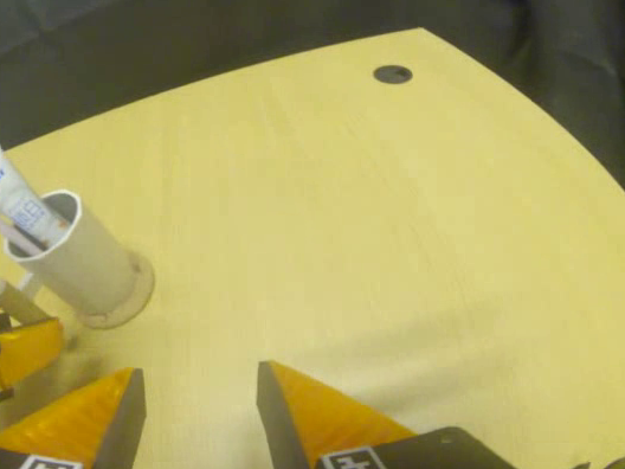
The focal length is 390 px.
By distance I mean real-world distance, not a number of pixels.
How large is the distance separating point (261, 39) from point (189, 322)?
53.8 centimetres

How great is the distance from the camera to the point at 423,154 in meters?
0.379

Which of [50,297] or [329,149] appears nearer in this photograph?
[50,297]

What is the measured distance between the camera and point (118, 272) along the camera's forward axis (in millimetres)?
278

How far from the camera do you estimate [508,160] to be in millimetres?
357

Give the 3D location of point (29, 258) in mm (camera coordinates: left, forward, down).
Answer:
(193, 210, 25)

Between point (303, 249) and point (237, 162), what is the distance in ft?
0.503

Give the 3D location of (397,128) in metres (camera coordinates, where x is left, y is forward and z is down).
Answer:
(-0.102, 0.412, -0.130)

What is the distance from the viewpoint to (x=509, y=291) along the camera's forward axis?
10.68 inches

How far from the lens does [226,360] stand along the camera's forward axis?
0.851 feet

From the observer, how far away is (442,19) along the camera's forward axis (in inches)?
23.10

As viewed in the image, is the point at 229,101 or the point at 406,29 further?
the point at 406,29

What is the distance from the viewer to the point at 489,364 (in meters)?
0.238

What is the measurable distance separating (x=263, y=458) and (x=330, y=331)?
0.112 meters

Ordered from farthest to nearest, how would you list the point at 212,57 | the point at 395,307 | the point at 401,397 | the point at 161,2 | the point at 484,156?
1. the point at 212,57
2. the point at 161,2
3. the point at 484,156
4. the point at 395,307
5. the point at 401,397

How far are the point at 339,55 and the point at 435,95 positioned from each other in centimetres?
19.9

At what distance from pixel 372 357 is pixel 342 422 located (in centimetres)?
15.0

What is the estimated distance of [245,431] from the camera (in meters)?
0.223

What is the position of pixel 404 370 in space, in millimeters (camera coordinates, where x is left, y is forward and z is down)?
(-70, 245, 105)

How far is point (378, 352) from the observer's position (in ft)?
0.839

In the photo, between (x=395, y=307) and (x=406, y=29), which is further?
(x=406, y=29)

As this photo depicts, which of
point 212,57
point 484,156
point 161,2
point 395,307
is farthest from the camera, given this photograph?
point 212,57

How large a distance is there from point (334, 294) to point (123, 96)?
22.56 inches
